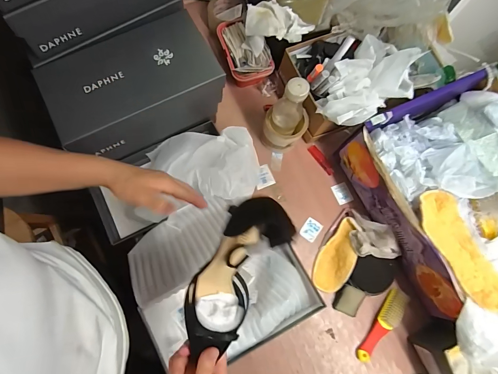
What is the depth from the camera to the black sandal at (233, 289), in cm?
35.6
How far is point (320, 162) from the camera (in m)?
0.673
